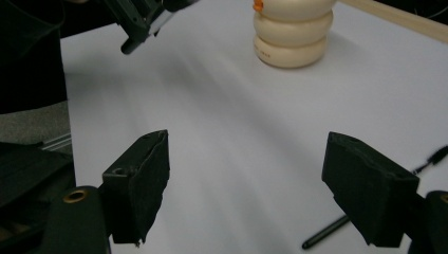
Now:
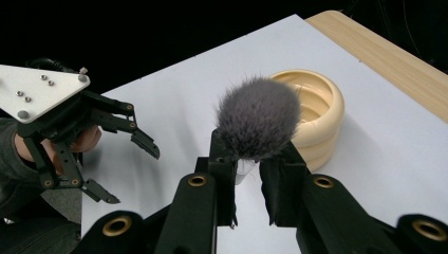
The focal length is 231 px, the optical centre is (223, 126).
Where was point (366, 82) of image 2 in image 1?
[342, 11]
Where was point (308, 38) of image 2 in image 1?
out of view
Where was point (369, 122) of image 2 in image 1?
[350, 33]
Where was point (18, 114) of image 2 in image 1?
out of view
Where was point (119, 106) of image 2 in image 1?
out of view
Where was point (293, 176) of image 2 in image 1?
on the gripper
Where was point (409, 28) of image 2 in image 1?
hidden
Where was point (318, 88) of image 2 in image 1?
out of view
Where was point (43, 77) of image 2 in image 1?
out of view
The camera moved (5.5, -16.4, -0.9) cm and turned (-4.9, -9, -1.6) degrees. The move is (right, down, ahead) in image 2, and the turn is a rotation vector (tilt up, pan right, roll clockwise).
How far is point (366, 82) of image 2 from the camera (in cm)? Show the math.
In image 1: (342, 11)
Lens distortion: small
With the camera's turn undone = (342, 11) rotated by (4.9, 9, 1.6) degrees = (405, -25)
Shift in y = -25 - 82 = -107 px
Pixels from centre = -25 - 126 = -151 px
Depth = (focal length × move down - pixels from centre × move ahead) / shift = (231 × (-16.4) - (-151) × (-0.9)) / (-107) = (-3788.4 - 135.9) / (-107) = -3924.3 / (-107) = 36.7 cm
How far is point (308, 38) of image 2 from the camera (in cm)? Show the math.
In image 1: out of view, so can't triangulate
Depth by eye ≈ 45.8 cm
